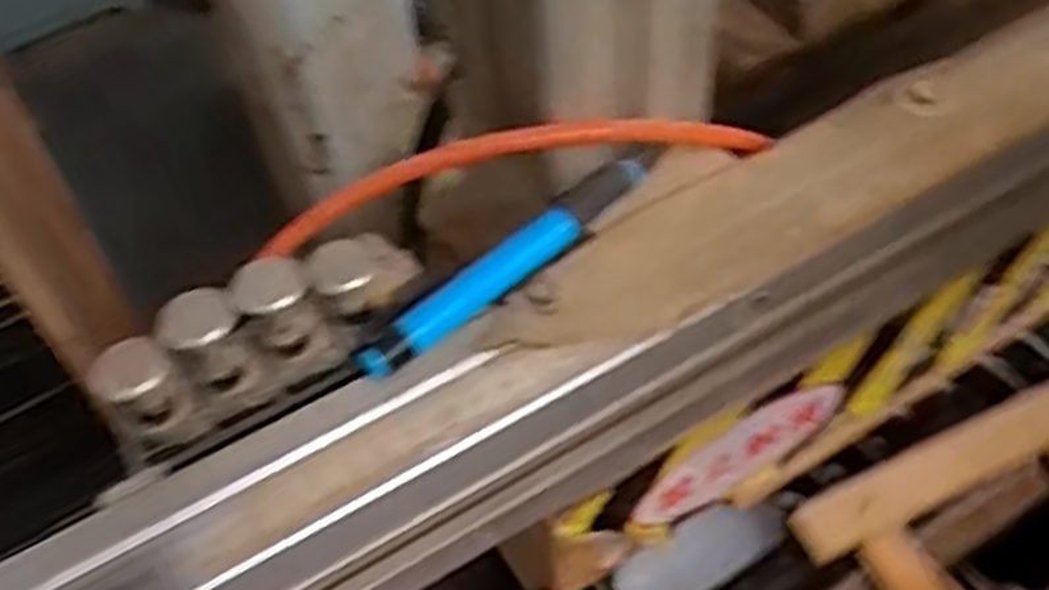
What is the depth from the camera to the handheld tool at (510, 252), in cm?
30.8
